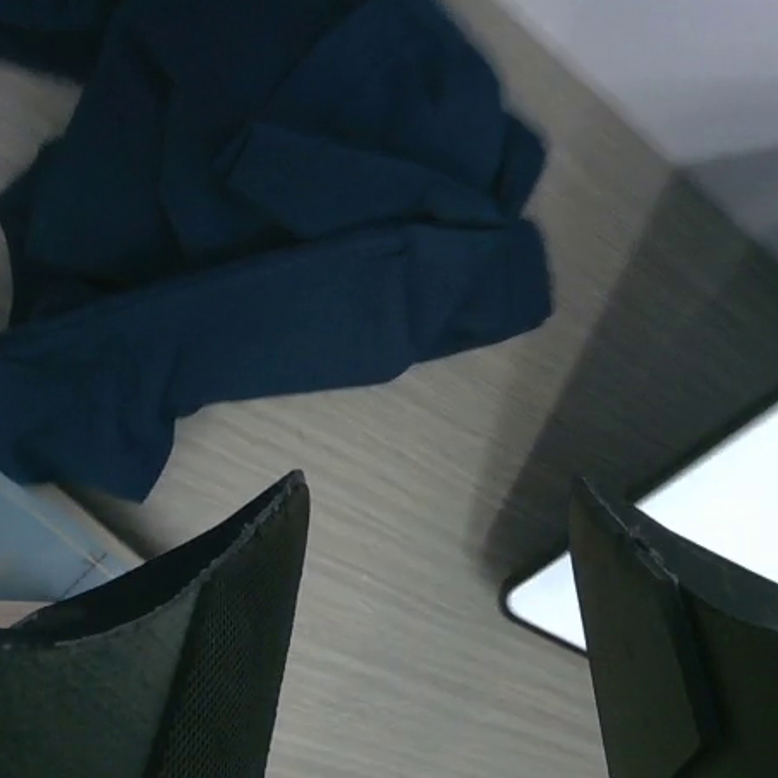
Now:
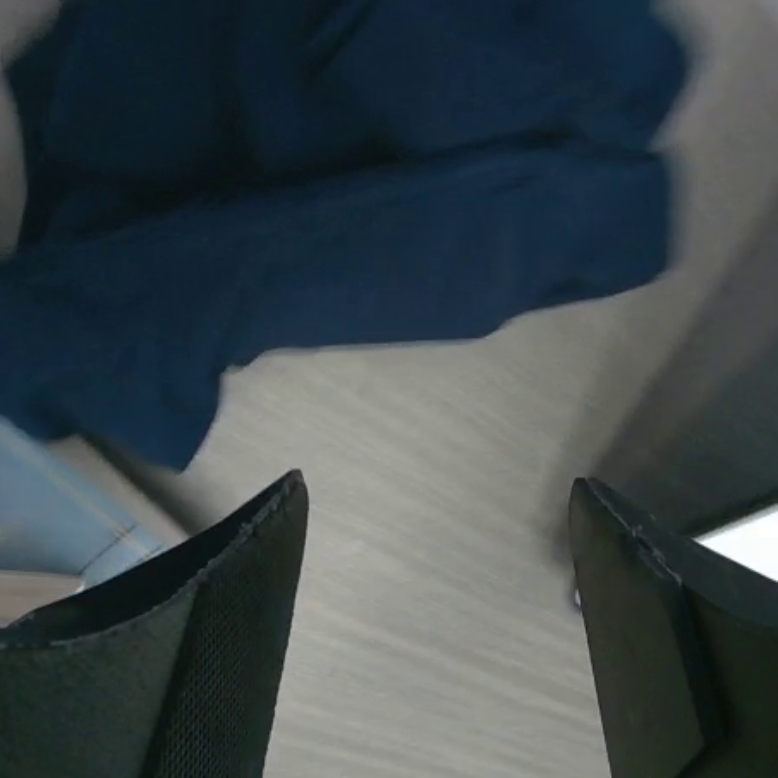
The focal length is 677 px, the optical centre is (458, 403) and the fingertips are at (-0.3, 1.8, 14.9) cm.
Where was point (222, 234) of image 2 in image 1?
[159, 305]
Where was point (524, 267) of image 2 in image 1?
[418, 320]
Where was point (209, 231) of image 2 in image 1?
[149, 303]
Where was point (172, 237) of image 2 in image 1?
[121, 310]
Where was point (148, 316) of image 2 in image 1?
[105, 372]
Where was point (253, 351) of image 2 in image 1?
[195, 401]
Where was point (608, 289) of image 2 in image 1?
[497, 336]
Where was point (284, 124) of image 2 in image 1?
[202, 221]
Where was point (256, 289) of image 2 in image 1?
[189, 346]
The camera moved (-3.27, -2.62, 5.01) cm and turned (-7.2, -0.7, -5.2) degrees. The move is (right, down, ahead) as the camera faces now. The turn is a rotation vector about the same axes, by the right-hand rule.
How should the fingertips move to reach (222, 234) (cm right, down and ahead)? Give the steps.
Match in image 1: (159, 305)
Lens distortion: small
With the camera's turn undone = (159, 305) rotated by (7.2, 0.7, 5.2) degrees = (175, 190)
Parallax in x = 175 − 222 = -47 px
Pixels from centre = 175 − 458 = -283 px
Depth = (focal length × move right − pixels from centre × move ahead) / parallax = (677 × (-3.27) − (-283) × 5.01) / (-47) = (-2213.79 − (-1417.83)) / (-47) = -795.96 / (-47) = 16.9 cm
Right of the camera = (x − centre x) × depth / focal length = (222 − 458) × 16.9 / 677 = -5.9 cm
Down from the camera = (y − centre y) × depth / focal length = (234 − 403) × 16.9 / 677 = -4.2 cm
From the fingertips = (right, down, depth) − fingertips = (-5.9, -4.2, 16.9) − (-0.3, 1.8, 14.9) = (-5.6, -6.0, 2.0) cm
Is that point where the fingertips would close? no
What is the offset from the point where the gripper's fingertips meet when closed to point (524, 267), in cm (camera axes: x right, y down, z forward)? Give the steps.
Match in image 1: (418, 320)
Lens distortion: small
With the camera's turn undone = (418, 320) rotated by (7.2, 0.7, 5.2) degrees = (437, 229)
Parallax in x = 437 − 524 = -87 px
Pixels from centre = 437 − 458 = -21 px
Depth = (focal length × move right − pixels from centre × move ahead) / parallax = (677 × (-3.27) − (-21) × 5.01) / (-87) = (-2213.79 − (-105.21)) / (-87) = -2108.58 / (-87) = 24.2 cm
Right of the camera = (x − centre x) × depth / focal length = (524 − 458) × 24.2 / 677 = 2.4 cm
Down from the camera = (y − centre y) × depth / focal length = (267 − 403) × 24.2 / 677 = -4.9 cm
From the fingertips = (right, down, depth) − fingertips = (2.4, -4.9, 24.2) − (-0.3, 1.8, 14.9) = (2.7, -6.7, 9.3) cm
Is that point where the fingertips would close? no
